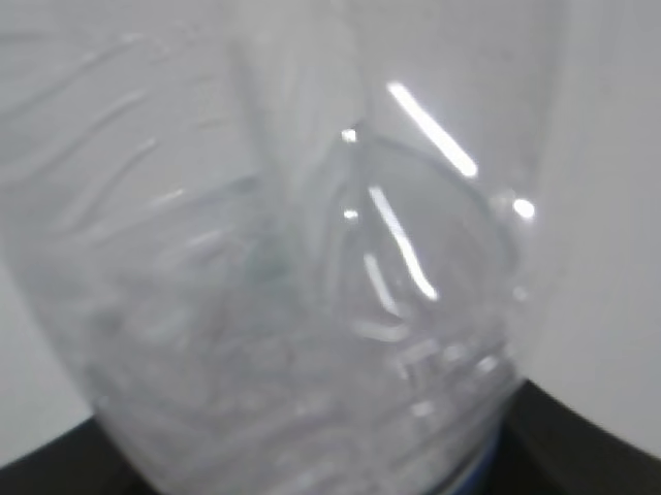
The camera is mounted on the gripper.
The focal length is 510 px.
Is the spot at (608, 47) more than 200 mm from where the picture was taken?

Yes

